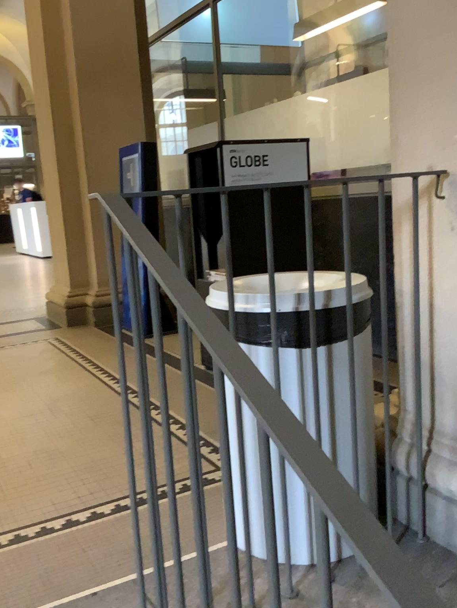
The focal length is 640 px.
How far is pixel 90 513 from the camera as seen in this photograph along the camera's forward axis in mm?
2044

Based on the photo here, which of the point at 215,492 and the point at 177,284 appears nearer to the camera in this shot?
the point at 177,284

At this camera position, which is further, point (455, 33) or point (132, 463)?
point (455, 33)

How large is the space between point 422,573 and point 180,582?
660mm

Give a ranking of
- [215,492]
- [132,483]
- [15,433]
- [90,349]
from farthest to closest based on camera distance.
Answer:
[90,349], [15,433], [215,492], [132,483]

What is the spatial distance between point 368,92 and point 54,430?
2.52 m

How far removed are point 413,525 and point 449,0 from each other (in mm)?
1401

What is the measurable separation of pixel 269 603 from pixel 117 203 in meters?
0.75

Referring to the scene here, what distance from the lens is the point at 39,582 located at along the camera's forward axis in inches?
66.6

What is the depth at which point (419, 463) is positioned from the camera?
6.04 ft

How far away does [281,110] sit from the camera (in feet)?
14.5

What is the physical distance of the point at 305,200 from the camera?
2.32 metres

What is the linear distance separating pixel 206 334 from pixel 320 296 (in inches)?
33.8

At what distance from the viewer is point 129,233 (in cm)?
107

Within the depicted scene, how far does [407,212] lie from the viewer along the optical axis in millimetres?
1791

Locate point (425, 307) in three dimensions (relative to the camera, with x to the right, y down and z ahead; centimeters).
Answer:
(55, 1, 180)

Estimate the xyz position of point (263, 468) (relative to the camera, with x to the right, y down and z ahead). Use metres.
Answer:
(0.08, 0.39, 1.54)

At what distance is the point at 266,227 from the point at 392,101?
1.25m

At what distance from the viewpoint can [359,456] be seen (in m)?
1.72

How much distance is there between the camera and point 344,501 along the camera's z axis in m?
0.65

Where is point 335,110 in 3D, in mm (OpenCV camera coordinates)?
(640, -1159, 3825)

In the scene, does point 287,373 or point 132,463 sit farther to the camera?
point 287,373

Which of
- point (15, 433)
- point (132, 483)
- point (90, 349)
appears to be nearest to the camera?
point (132, 483)
